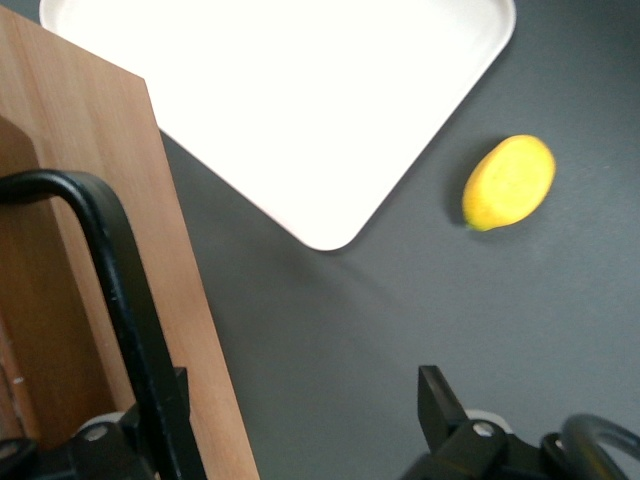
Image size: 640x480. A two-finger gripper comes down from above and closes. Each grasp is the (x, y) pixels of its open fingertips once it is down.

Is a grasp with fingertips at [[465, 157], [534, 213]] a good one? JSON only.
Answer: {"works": true}

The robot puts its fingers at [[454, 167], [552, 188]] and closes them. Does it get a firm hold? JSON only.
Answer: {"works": true}

